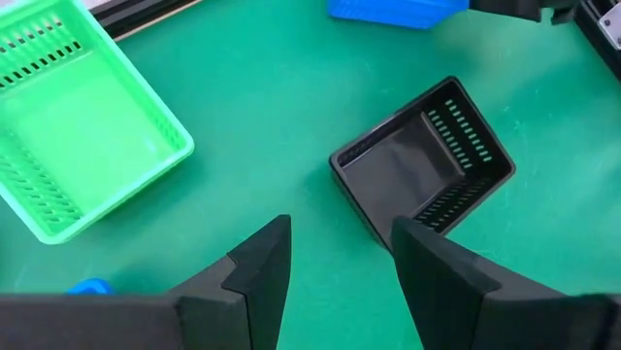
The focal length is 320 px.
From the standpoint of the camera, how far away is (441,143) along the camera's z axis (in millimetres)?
350

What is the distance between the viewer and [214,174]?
0.292 m

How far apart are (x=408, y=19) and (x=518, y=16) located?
0.113m

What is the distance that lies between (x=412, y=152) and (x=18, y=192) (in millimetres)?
331

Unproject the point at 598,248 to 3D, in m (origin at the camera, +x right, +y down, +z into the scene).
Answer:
(0.356, 0.087, 0.389)

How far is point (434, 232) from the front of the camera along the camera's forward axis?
0.292 feet

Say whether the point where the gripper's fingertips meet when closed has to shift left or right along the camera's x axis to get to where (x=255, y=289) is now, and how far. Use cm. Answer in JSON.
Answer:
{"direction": "left", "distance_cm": 2.2}

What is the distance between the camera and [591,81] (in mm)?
436

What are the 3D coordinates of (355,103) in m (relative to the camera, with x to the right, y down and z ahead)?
(0.046, -0.081, 0.341)

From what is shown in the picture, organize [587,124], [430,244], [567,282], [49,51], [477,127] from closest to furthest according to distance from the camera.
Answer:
[430,244] < [49,51] < [477,127] < [567,282] < [587,124]

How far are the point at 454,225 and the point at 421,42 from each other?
0.227 meters

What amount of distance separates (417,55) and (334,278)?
27.2 centimetres

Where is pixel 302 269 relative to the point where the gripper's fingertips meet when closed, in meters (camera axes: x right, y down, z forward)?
(-0.020, 0.067, 0.187)

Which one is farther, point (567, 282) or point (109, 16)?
point (567, 282)

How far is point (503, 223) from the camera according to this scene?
0.360 m

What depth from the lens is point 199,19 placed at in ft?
1.025

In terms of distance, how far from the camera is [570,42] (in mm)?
439

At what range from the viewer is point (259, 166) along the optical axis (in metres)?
0.304

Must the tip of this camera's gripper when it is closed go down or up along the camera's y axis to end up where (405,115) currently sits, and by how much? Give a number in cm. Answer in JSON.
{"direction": "up", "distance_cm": 7.9}

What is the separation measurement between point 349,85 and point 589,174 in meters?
0.341

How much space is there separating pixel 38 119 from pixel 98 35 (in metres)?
0.091

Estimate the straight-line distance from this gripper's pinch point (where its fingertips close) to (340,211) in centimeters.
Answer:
20.7

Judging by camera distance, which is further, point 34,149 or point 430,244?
point 34,149

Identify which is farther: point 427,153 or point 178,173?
point 427,153

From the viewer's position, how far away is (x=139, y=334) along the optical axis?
0.036 m

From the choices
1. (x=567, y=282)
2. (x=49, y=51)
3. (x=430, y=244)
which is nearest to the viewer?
(x=430, y=244)

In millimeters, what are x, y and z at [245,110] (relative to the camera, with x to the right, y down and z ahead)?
(-66, -67, 310)
